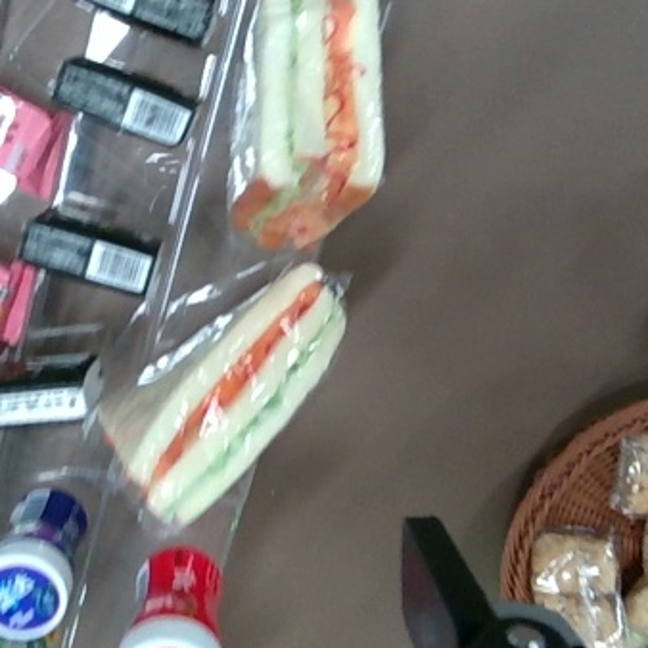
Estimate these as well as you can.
Scanning this image left to right, as in English, would you reach the sandwich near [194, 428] after or before the centre?
Before.
Which thirds line could the sandwich reach without crossing the centre of the frame: right or left?
Left.
